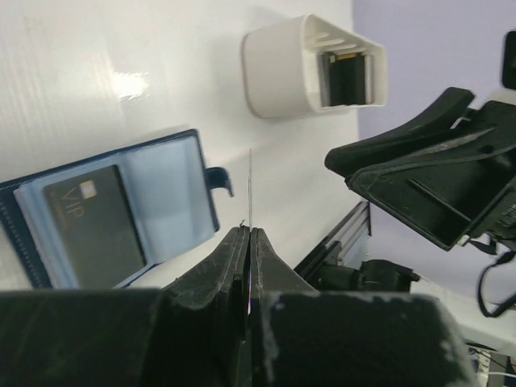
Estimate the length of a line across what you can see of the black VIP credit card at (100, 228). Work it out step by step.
Actual size ≈ 5.0 cm
Endpoints: (62, 241), (133, 219)
Size in pixels = √((133 - 62)² + (241 - 219)²) = 74 px
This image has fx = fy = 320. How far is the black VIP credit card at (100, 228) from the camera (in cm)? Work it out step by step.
Depth = focal length · actual size / size in pixels = 320 · 5.0 / 74 = 21.6 cm
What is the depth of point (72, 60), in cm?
20.7
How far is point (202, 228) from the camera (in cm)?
28.4
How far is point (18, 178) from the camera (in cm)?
18.7
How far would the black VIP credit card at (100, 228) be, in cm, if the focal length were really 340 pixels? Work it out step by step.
Depth = focal length · actual size / size in pixels = 340 · 5.0 / 74 = 23.0 cm
